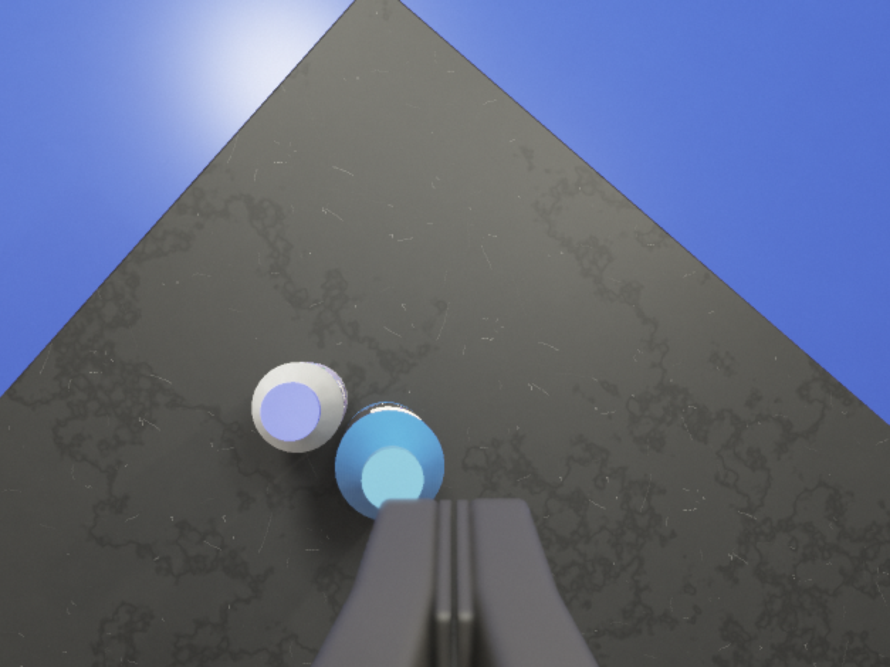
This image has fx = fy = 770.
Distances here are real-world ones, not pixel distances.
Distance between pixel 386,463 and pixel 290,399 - 64 millimeters
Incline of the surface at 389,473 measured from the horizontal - 0°
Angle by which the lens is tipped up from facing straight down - 6°
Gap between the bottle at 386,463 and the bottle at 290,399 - 5 millimeters
